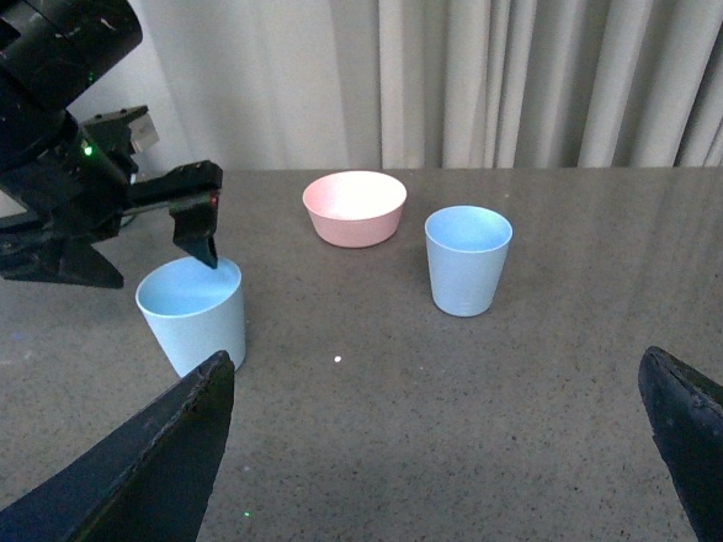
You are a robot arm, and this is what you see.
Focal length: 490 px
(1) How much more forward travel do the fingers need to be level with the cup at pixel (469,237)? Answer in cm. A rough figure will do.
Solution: About 34 centimeters.
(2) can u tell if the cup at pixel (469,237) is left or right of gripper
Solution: Right.
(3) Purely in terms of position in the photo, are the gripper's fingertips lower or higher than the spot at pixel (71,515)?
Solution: Higher.
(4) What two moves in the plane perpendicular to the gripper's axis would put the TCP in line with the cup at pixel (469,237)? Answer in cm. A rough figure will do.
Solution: Right by 6 centimeters, then down by 16 centimeters.
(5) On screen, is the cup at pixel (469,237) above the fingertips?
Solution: Yes.
